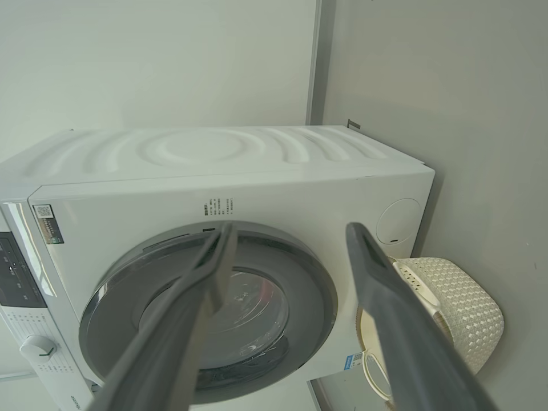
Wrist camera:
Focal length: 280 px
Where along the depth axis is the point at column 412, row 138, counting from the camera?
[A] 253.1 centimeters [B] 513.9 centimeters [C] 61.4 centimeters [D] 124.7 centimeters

C

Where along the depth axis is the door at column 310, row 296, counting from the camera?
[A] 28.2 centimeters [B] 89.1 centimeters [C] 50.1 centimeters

C

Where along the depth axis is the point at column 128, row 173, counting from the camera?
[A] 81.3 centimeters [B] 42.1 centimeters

B

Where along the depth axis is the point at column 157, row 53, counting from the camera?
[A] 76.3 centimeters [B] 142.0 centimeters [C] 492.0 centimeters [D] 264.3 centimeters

A

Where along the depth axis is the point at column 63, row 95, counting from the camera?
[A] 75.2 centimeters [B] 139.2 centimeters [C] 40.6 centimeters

A

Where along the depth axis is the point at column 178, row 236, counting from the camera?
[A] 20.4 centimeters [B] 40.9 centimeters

B

